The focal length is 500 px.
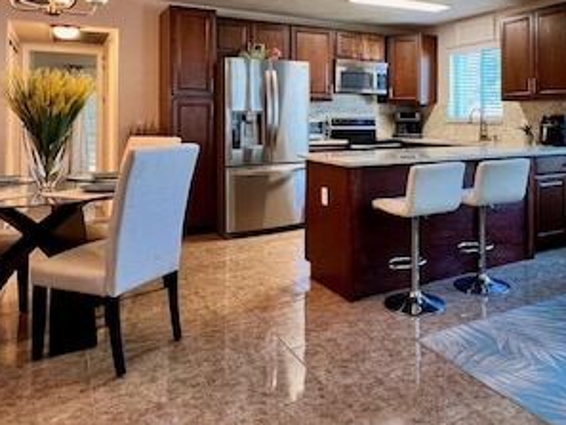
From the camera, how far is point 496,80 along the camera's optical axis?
17.2ft

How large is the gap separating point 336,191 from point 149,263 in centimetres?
131

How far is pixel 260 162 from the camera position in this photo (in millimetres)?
5192

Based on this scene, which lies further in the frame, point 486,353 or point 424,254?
point 424,254

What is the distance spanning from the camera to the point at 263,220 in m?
5.25

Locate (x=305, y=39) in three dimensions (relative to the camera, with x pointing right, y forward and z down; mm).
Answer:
(291, 5675, -2020)

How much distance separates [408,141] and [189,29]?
291cm

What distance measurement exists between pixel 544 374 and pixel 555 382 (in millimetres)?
72

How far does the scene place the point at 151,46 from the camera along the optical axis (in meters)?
5.29

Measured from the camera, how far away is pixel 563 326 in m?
2.71

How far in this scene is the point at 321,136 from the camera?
20.0ft

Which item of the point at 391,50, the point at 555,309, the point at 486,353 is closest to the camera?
the point at 486,353

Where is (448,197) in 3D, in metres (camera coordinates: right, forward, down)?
(1.02, 2.95, -0.10)

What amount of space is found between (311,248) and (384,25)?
381 cm

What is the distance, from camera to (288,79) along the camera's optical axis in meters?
5.13

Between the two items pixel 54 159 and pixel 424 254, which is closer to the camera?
pixel 54 159

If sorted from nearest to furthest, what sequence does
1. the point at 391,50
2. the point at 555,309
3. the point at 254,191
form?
the point at 555,309 < the point at 254,191 < the point at 391,50

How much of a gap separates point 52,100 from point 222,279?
5.74ft

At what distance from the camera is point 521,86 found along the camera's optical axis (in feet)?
15.0

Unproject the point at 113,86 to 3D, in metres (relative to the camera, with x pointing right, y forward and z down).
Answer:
(-1.66, 5.27, -1.29)

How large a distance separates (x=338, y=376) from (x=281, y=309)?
91cm

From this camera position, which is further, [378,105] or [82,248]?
[378,105]

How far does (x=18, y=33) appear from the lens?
244 inches
